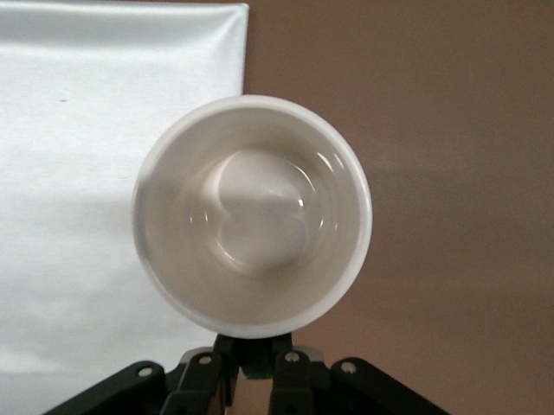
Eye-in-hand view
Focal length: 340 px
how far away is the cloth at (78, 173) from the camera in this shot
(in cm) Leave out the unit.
28.7
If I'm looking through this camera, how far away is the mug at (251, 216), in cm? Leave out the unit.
20.1
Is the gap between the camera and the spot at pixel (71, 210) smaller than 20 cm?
No
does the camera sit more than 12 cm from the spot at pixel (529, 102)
Yes
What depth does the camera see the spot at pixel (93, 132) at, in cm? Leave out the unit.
28.5
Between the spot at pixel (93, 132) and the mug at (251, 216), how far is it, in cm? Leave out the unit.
18.0
